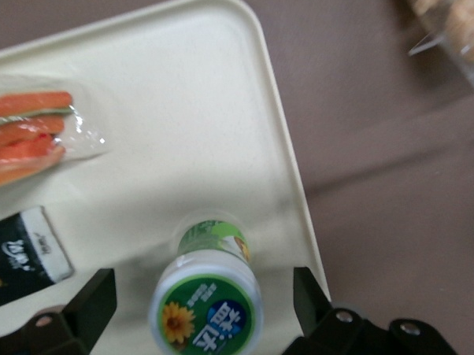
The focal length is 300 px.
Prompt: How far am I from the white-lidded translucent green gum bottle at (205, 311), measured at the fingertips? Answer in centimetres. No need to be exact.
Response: The distance separating the white-lidded translucent green gum bottle at (205, 311) from the fingertips is 2 cm.

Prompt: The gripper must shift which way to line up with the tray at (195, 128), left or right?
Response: Relative to the end effector, the tray at (195, 128) falls on the left.

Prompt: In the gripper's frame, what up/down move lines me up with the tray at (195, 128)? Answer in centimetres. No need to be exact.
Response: The up/down offset of the tray at (195, 128) from the tool axis, in the tool frame, is 7 cm up.

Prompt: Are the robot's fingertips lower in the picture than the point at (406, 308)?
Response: No.

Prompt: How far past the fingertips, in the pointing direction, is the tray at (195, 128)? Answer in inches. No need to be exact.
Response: To be level with the tray at (195, 128), the gripper must still advance 3 in.

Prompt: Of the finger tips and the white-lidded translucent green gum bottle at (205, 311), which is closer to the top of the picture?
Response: The finger tips are nearer the top of the picture than the white-lidded translucent green gum bottle at (205, 311).

